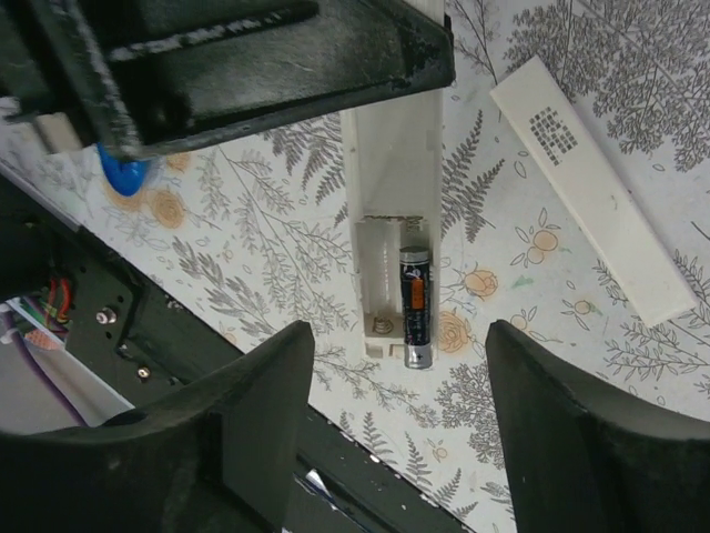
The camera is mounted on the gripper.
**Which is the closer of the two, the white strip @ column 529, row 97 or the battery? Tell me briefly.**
The battery is nearer the lens.

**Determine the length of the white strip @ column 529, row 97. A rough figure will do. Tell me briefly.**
Around 0.15 metres, longest side.

